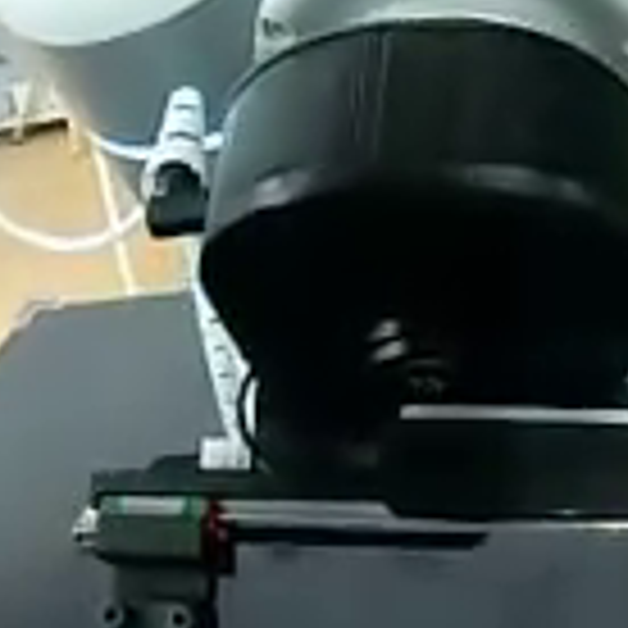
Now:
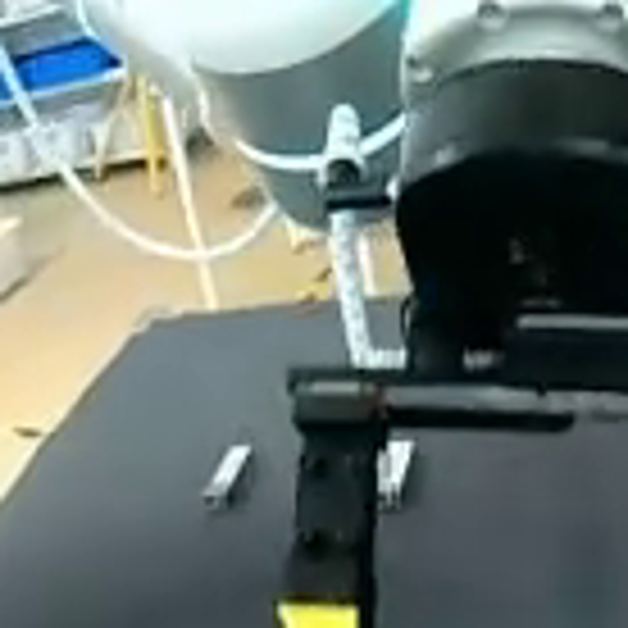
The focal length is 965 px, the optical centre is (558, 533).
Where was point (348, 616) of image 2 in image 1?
out of view
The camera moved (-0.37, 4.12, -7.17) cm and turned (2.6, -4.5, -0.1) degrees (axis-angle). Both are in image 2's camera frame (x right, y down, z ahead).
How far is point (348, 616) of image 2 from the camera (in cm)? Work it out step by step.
In image 1: out of view, so can't triangulate
Depth: about 23.5 cm
